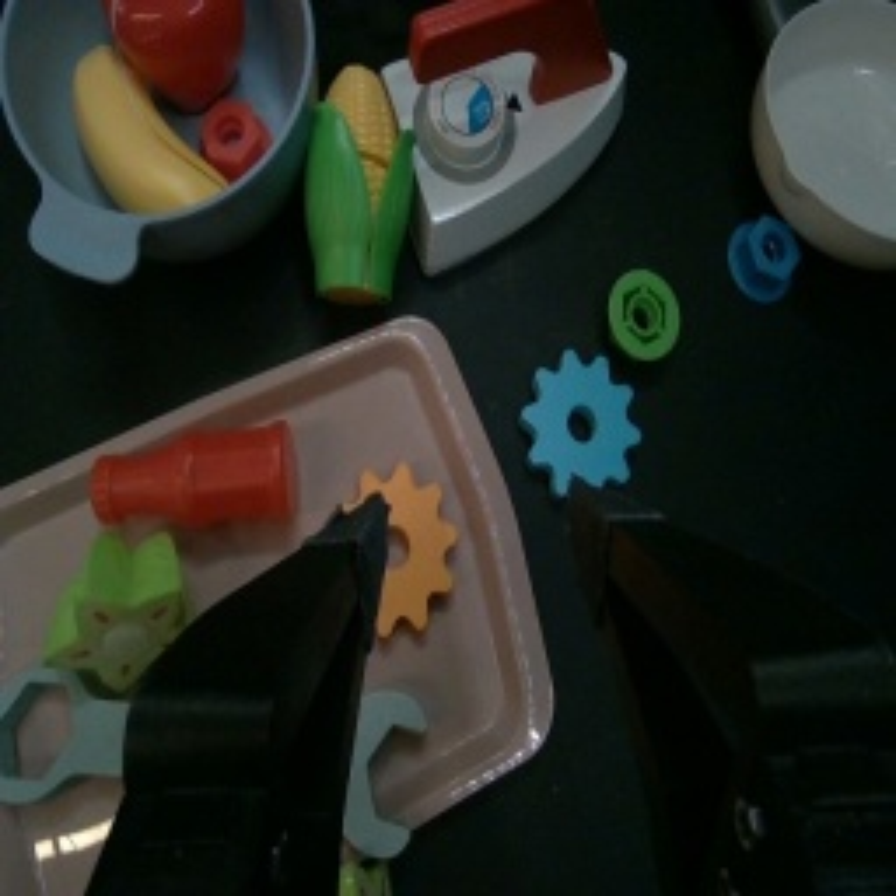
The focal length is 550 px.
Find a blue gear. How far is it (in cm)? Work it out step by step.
Pixel: (579, 421)
Edge pixels: (527, 432), (629, 408)
Apparent size = √((629 − 527)² + (432 − 408)²) = 105 px
Real size ≈ 4.8 cm
Distance = focal length × real size ÷ apparent size = 550 × 4.8 ÷ 105 = 25.1 cm
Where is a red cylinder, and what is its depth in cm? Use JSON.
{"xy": [197, 477], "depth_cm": 20.9}
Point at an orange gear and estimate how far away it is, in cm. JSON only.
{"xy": [414, 554], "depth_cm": 22.6}
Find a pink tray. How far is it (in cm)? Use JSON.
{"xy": [474, 719], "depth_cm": 22.3}
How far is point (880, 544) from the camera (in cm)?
25.1
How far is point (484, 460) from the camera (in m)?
0.238
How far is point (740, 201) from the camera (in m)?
0.284
